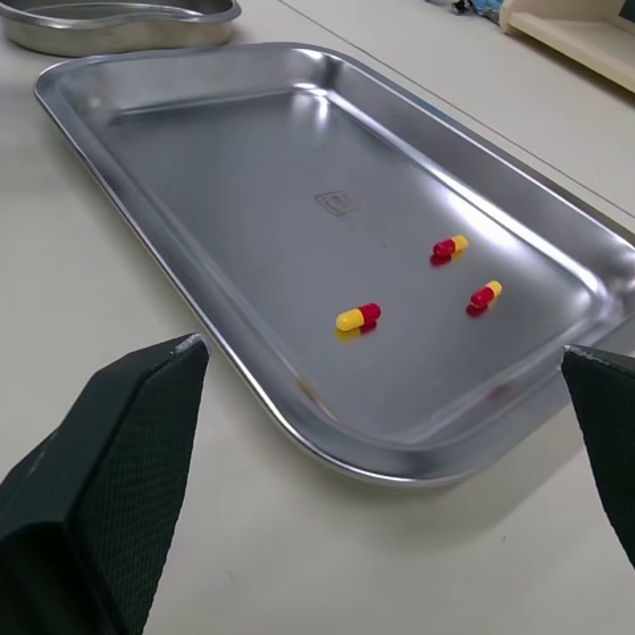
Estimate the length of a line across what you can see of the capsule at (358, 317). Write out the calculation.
Actual span ≈ 2.0 cm
Endpoints: (336, 325), (380, 310)
Span in the image = √((380 - 336)² + (325 - 310)²) = 46 px
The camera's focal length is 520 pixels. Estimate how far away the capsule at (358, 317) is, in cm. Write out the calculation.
Depth = focal length × actual span / span in the image = 520 × 2.0 / 46 = 22.6 cm
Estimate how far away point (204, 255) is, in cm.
22.7
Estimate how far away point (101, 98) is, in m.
0.289
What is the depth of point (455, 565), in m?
0.151
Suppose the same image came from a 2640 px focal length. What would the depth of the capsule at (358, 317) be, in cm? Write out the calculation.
Depth = focal length × actual span / span in the image = 2640 × 2.0 / 46 = 114.8 cm
